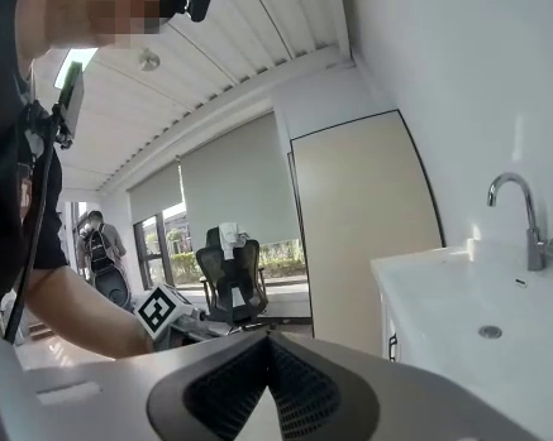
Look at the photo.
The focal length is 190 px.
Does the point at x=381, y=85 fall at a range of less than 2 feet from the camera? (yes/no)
No
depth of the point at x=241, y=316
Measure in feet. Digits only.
4.9
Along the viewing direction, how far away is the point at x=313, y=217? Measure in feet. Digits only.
4.5
